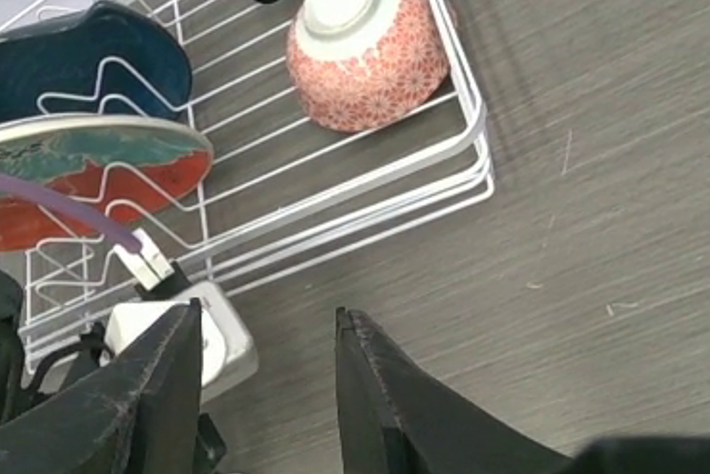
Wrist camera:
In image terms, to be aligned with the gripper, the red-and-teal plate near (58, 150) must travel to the right.
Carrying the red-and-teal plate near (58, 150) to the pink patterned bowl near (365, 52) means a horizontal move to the right in the frame.
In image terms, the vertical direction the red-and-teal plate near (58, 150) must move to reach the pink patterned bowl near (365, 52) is up.
